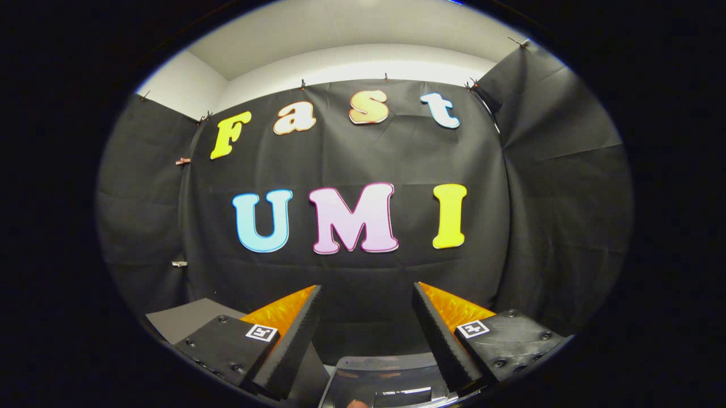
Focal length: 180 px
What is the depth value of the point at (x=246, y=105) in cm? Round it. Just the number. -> 76
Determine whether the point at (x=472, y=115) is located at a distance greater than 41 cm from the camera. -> yes
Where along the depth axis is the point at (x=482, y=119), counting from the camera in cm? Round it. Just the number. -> 75
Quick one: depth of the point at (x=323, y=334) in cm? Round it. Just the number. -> 65
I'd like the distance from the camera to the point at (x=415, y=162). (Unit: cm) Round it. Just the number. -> 74
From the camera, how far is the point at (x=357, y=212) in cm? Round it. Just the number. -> 72
